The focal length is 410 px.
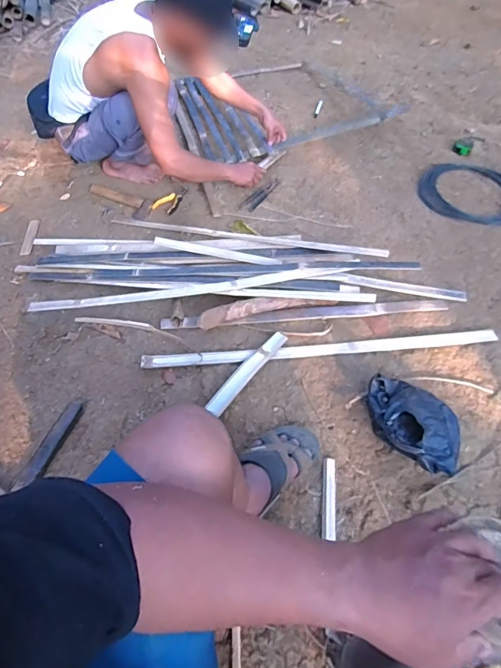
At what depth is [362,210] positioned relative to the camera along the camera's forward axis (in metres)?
1.415

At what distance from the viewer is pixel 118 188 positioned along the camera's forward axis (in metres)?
1.427

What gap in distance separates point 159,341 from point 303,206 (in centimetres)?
73.2

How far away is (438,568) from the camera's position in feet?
1.168

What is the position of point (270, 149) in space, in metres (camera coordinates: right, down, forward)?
(0.077, -0.739, 1.562)

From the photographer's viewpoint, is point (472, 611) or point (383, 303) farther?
point (383, 303)

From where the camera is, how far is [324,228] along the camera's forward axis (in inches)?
53.41

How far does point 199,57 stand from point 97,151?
46.8 centimetres

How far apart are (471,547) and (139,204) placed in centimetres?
131.7

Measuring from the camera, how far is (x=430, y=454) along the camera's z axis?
0.847m

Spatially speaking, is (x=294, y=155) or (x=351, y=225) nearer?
(x=351, y=225)

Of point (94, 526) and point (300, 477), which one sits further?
point (300, 477)

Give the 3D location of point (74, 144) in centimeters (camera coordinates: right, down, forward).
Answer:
(-60.4, -65.5, 129.1)

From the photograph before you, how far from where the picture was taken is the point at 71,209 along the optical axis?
137.7 cm

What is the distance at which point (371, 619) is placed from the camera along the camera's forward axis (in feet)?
1.132

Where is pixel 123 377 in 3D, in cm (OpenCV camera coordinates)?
(-31.2, 10.0, 99.4)

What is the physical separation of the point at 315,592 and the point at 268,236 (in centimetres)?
107.5

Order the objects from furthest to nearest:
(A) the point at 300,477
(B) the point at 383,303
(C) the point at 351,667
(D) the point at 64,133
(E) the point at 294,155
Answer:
(E) the point at 294,155 → (D) the point at 64,133 → (B) the point at 383,303 → (A) the point at 300,477 → (C) the point at 351,667

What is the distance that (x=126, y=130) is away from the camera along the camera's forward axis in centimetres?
123.7

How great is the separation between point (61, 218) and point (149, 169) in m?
0.383

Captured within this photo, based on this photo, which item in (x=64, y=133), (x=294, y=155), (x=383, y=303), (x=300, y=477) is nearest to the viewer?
(x=300, y=477)

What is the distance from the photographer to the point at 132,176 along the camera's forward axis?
1.484 meters

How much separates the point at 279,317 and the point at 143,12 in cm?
100.0
